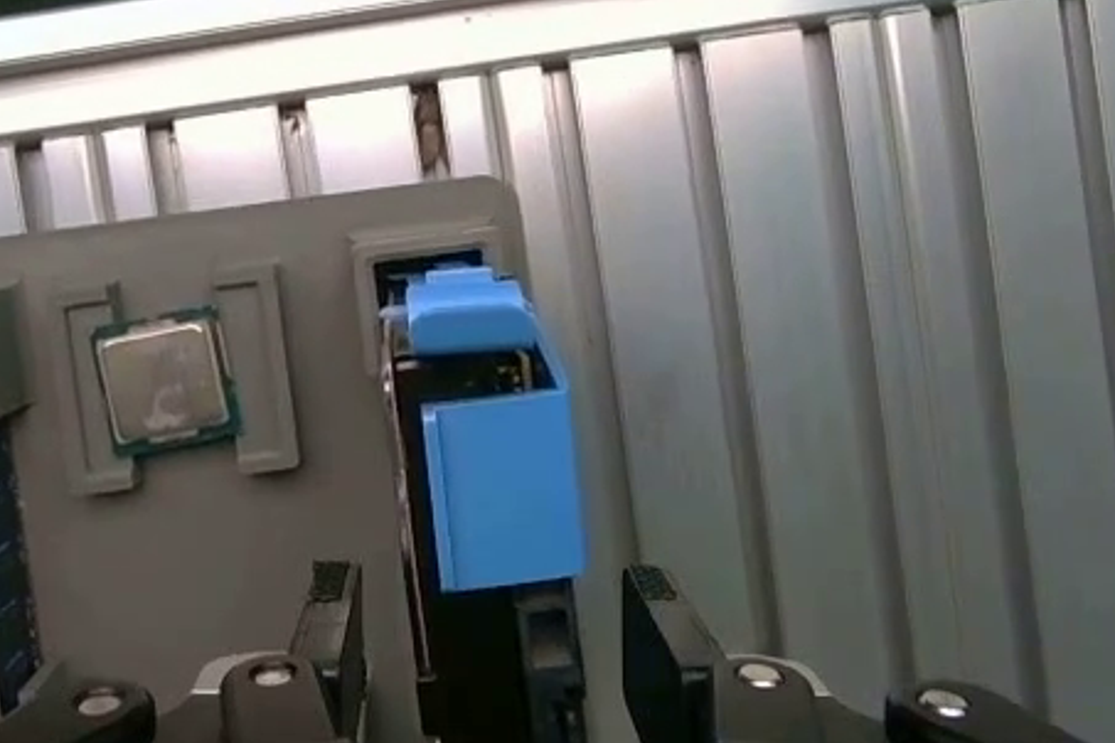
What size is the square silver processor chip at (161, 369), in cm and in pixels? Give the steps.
Physical span ~ 3.5 cm
Opposite edges: (153, 321), (175, 444)
Span in pixels = sqrt((175 - 153)**2 + (444 - 321)**2) = 125 px
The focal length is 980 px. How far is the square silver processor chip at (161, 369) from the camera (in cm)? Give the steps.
Depth = focal length * physical span / span in pixels = 980 * 3.5 / 125 = 27.4 cm
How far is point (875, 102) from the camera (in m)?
0.294
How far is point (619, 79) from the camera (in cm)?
29.3
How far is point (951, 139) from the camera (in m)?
0.295
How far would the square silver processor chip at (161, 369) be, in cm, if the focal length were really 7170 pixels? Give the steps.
Depth = focal length * physical span / span in pixels = 7170 * 3.5 / 125 = 200.8 cm
